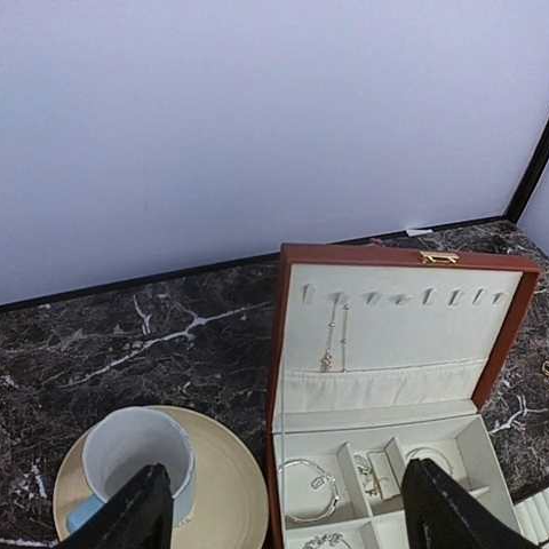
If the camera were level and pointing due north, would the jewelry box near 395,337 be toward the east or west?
East.
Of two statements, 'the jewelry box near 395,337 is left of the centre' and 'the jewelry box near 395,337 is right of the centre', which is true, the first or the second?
The second.
